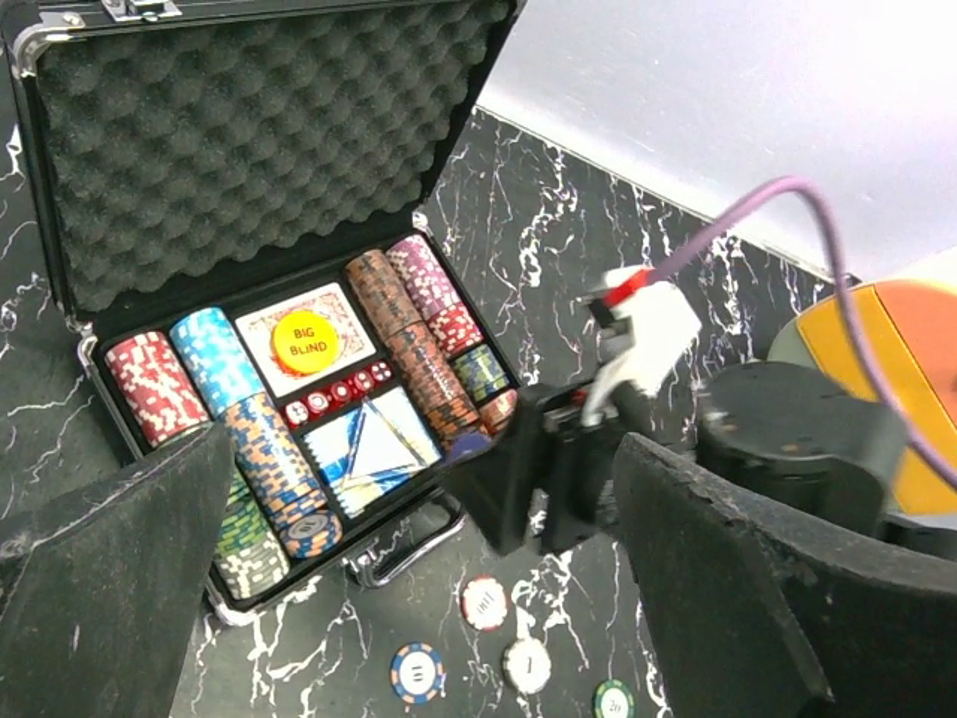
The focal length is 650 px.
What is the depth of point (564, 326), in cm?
64.8
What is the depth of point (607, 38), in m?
0.646
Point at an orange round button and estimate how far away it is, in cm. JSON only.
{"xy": [305, 337], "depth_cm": 47.6}
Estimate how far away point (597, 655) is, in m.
0.534
